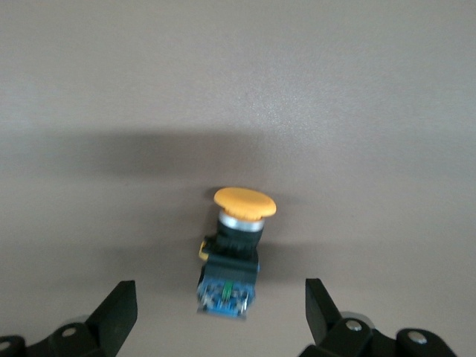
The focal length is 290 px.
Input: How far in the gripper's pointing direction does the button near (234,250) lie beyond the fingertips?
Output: 1.6 centimetres
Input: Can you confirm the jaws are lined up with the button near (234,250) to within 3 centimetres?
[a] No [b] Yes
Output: b
